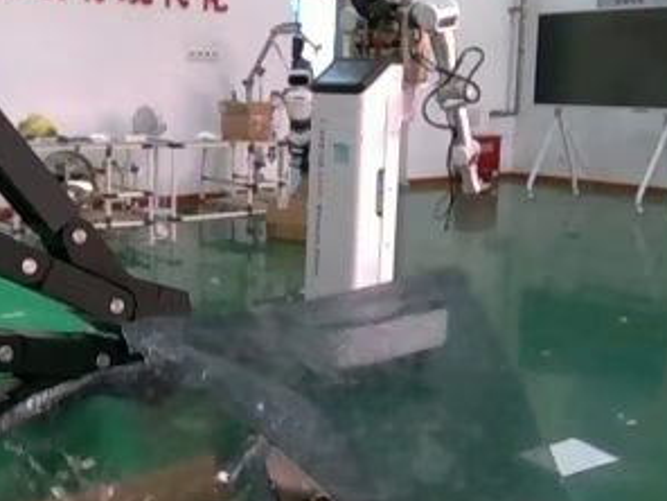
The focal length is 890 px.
The range from the camera to the spot at pixel (174,122) is 20.4 ft.
Of the spot at pixel (593,366) and the spot at pixel (269,231), the lower depth value goes to the spot at pixel (593,366).
From the lens, the spot at pixel (645,107) is about 22.7 ft away.
Along the camera's viewing axis, the spot at pixel (665,305) is 14.6 ft out.
The spot at pixel (174,122) and the spot at pixel (665,305) sit about 11.4 ft from each other.
The distance between the lens and the spot at pixel (291,206) is 18.4 ft.
